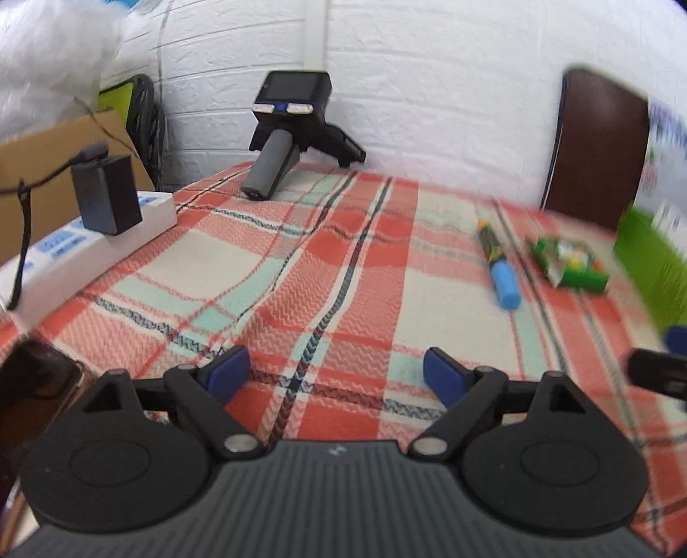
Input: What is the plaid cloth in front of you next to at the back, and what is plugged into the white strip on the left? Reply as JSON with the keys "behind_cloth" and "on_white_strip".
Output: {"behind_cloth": "white brick wall", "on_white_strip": "black plug adapter"}
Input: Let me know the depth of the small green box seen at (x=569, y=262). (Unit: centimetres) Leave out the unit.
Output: 22.1
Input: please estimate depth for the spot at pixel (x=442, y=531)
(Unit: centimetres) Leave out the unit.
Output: 3.7
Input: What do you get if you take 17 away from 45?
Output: Taking 17 away from 45 leaves 28.
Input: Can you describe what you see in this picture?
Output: A black gripper with blue-padded fingers faces a table covered in a red, white and green plaid cloth, with a black and grey device, a blue-ended stick, a small green packet and a power strip on it, in front of a white brick wall.
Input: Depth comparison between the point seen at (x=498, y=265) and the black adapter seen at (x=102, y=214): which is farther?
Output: point seen at (x=498, y=265)
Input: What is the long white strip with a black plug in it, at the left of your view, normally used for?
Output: It is normally used to power several electrical devices from one outlet.
